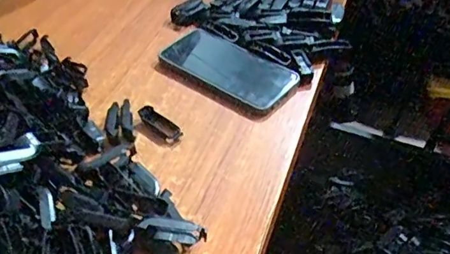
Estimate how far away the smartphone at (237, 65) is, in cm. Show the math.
Edges: (173, 42), (286, 94)
True span across the view ≈ 14.8 cm
Span in pixels = sqrt((286 - 173)^2 + (94 - 42)^2) = 124 px
Focal length ≈ 460 px
Distance from the camera = focal length * true span / span in pixels = 460 * 14.8 / 124 = 54.9 cm
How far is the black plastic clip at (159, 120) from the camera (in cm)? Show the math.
Edges: (139, 109), (178, 138)
True span across the view ≈ 5.1 cm
Span in pixels = sqrt((178 - 139)^2 + (138 - 109)^2) = 49 px
Distance from the camera = focal length * true span / span in pixels = 460 * 5.1 / 49 = 47.9 cm
